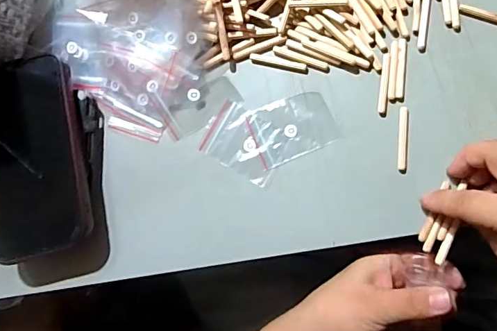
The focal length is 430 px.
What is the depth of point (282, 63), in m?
0.369
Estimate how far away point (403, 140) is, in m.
0.343
